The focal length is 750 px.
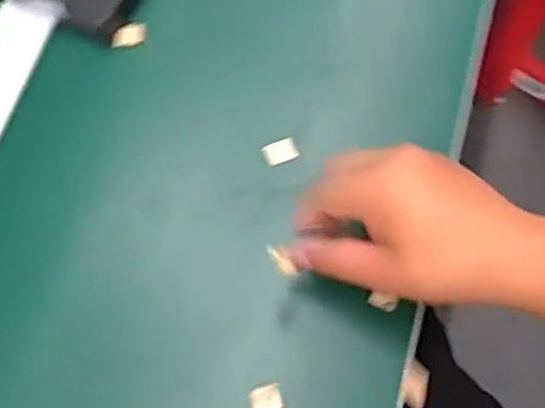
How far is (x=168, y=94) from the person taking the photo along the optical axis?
0.527 metres

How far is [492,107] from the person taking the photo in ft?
4.447

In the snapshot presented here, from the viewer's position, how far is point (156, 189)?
504 millimetres

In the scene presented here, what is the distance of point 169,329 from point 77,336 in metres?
0.055

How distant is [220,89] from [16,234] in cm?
16.6

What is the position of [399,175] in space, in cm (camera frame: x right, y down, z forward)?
(6.8, -1.5, 39.8)

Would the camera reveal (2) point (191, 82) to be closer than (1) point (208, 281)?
No

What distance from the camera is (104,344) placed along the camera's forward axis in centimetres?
46.5

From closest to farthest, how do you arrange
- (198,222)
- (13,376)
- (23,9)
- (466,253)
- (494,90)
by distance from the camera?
(466,253) < (13,376) < (198,222) < (23,9) < (494,90)

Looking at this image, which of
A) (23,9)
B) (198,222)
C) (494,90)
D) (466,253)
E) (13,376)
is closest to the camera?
(466,253)

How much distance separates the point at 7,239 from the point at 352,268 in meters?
0.214

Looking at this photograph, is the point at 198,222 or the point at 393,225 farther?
the point at 198,222

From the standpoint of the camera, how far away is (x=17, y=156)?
1.622 ft

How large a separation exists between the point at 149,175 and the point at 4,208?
9.1 cm

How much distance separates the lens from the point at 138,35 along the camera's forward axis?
0.545 m

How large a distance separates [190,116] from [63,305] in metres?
0.150

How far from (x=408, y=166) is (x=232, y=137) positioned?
0.507 ft

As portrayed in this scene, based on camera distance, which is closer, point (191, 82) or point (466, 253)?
point (466, 253)

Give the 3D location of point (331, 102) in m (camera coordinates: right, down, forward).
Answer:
(0.042, -0.072, 0.537)

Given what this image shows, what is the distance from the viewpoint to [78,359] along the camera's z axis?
18.02 inches

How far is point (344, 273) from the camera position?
42.3 cm

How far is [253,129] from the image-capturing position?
1.699ft

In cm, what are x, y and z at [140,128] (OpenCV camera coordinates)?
(-8.8, -5.0, 51.6)
